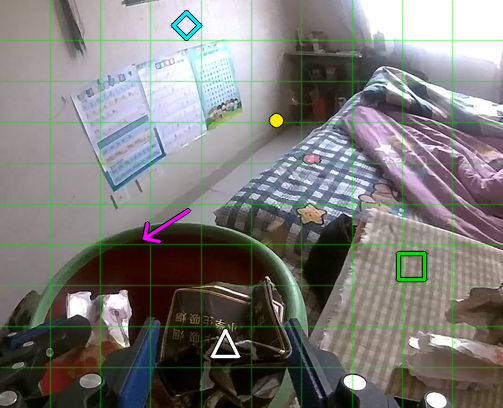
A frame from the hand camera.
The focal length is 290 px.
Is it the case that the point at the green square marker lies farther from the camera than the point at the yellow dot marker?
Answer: no
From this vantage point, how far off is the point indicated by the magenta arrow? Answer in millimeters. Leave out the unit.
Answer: 288
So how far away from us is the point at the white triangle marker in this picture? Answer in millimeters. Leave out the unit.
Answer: 91
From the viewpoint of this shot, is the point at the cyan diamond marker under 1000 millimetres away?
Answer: no
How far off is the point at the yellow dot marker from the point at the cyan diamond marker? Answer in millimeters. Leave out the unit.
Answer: 1248
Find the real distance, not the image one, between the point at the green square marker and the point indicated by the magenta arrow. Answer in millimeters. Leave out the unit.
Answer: 285
